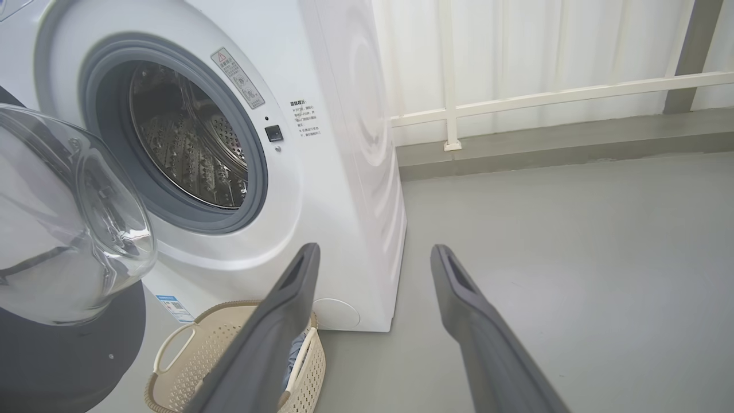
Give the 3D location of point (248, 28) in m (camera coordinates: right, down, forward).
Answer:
(-0.136, -0.232, 0.321)

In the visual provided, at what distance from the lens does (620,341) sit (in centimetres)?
51.0

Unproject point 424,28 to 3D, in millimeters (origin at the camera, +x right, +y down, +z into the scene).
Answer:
(227, -778, 1085)

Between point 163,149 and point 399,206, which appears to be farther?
point 399,206

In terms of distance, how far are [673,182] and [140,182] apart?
1.44 metres

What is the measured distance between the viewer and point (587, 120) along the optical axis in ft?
3.93

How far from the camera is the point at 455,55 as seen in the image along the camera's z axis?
1.10 m

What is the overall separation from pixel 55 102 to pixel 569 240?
1.14 m

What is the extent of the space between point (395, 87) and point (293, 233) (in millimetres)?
1003

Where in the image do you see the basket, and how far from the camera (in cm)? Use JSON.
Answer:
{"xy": [205, 347], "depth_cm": 60.6}

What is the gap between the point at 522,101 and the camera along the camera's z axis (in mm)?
1131

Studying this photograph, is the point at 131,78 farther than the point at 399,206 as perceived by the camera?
No

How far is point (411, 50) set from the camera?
113.7 centimetres

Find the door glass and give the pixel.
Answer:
(69, 218)

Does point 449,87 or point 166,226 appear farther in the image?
point 449,87

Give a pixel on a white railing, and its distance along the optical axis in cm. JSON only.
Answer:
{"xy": [544, 98], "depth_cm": 110.0}

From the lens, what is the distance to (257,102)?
0.39 metres

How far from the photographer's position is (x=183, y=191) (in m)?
0.61

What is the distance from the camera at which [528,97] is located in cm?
111.7

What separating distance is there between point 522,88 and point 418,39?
0.46 m
